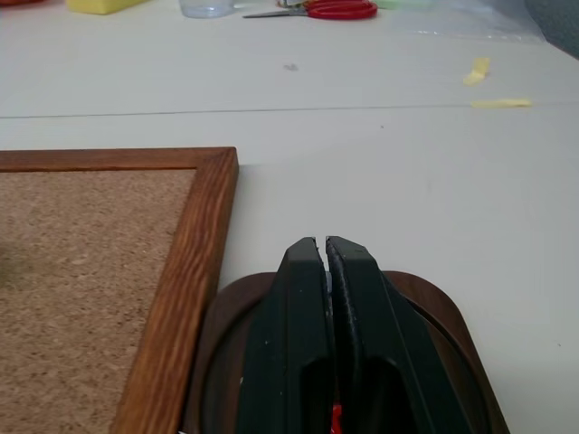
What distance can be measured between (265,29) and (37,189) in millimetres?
321

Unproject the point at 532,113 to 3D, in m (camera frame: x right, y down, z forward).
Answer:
(0.175, -0.073, 0.249)

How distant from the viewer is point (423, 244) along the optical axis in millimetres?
160

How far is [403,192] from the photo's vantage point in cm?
18.7

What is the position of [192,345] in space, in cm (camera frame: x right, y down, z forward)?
(-2.9, 4.1, 11.2)

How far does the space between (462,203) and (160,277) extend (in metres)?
0.148

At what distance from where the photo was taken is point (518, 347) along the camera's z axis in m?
0.124

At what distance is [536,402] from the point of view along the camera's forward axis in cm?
11.1

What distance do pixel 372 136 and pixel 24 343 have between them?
0.670 feet

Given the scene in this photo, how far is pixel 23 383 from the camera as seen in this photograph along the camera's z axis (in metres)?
0.106

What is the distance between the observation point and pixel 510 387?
11.5 centimetres

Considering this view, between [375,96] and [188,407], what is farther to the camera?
[375,96]

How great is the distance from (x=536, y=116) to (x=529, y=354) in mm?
195

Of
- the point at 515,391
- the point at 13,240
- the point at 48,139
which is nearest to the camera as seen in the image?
the point at 515,391

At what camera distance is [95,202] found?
0.168 metres

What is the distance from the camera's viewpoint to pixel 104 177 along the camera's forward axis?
18.3 centimetres

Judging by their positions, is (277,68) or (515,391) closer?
(515,391)

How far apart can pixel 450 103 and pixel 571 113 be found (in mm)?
81

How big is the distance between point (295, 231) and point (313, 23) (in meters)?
0.346

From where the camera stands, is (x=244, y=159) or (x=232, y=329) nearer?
(x=232, y=329)

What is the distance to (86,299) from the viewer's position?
128 millimetres

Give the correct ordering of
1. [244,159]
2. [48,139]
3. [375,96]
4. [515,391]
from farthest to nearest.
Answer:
[375,96] > [48,139] > [244,159] > [515,391]

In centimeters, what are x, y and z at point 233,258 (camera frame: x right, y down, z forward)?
(-2.2, 1.8, 15.6)
